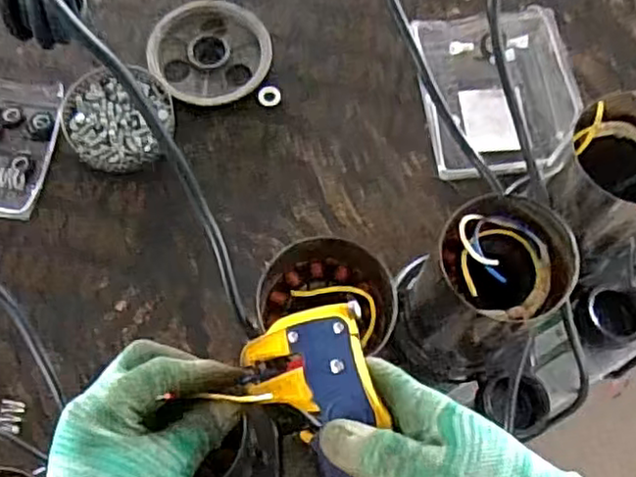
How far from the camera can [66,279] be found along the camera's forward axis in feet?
2.033

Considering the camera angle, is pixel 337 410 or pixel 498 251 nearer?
pixel 337 410

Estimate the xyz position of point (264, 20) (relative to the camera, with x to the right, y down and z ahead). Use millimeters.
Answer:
(-58, -226, 736)

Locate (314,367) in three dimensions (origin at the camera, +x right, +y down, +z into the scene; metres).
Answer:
(-0.002, 0.069, 0.361)

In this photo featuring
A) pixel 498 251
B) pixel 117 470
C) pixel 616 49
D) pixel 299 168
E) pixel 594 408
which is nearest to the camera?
pixel 117 470

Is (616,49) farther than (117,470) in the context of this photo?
Yes

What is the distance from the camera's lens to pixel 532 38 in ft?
2.386

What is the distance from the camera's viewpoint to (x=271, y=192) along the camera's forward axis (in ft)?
2.179

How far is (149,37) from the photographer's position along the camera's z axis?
711 mm

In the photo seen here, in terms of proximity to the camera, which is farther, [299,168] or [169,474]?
[299,168]

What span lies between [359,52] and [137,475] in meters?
0.518

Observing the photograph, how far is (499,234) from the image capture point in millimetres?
501

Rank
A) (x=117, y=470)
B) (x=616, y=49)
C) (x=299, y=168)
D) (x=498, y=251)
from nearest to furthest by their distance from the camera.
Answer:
(x=117, y=470)
(x=498, y=251)
(x=299, y=168)
(x=616, y=49)

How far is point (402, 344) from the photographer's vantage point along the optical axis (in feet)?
1.914

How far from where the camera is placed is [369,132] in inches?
27.29

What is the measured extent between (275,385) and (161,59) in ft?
1.464

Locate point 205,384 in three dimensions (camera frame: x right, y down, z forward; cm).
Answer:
(-6.2, 8.0, 36.6)

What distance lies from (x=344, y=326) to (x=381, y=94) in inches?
15.74

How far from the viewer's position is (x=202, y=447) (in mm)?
354

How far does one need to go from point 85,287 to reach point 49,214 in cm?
8.2

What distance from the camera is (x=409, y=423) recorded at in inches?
13.47

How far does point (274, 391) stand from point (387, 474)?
0.263ft

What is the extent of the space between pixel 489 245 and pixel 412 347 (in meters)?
0.116
